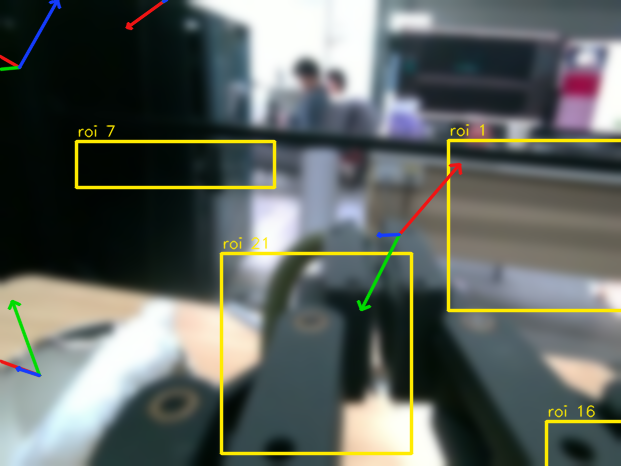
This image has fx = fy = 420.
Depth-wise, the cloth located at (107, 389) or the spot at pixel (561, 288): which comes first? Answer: The cloth located at (107, 389)
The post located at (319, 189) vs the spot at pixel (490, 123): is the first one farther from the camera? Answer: No
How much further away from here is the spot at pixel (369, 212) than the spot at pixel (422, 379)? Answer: Roughly 1.48m
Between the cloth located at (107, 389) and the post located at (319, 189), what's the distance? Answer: Roughly 0.16m
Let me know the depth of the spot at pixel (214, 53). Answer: Roughly 1.52m
